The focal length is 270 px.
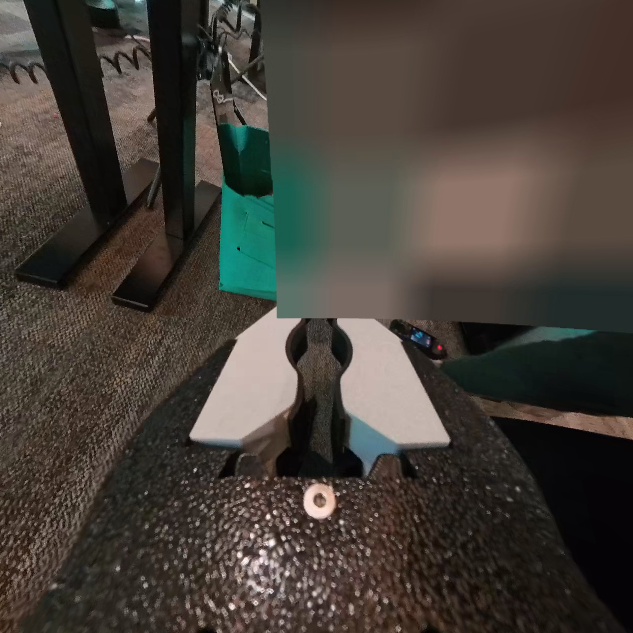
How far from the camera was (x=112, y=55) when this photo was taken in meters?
1.286

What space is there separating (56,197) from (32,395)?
546 mm

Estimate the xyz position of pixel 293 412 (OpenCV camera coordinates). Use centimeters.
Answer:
(-0.6, 2.6, 7.1)

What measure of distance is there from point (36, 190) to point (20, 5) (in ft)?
4.565

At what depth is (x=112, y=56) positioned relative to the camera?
1.286 m

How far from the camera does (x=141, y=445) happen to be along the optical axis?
0.204 feet

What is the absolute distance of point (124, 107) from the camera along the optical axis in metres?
1.067

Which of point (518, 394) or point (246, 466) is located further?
point (518, 394)

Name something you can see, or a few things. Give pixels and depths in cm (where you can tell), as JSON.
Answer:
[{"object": "dark green cushion", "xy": [548, 373], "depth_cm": 34.4}, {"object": "carpet", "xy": [68, 376], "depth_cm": 49.1}, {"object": "green bag", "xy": [246, 219], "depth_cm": 56.5}, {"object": "red light", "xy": [421, 339]}]

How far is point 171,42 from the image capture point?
17.30 inches

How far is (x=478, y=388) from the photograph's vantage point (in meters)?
0.427

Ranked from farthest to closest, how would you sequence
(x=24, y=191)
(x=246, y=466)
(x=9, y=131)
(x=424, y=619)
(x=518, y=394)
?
1. (x=9, y=131)
2. (x=24, y=191)
3. (x=518, y=394)
4. (x=246, y=466)
5. (x=424, y=619)

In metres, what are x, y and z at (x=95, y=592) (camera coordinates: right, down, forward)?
(-0.033, 0.041, 0.039)

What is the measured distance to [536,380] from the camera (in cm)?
35.5

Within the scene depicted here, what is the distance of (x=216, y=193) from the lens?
907 millimetres

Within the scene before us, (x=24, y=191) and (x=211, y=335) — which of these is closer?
(x=211, y=335)

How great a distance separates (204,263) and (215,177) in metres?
0.469

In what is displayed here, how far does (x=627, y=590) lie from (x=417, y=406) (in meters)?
0.194
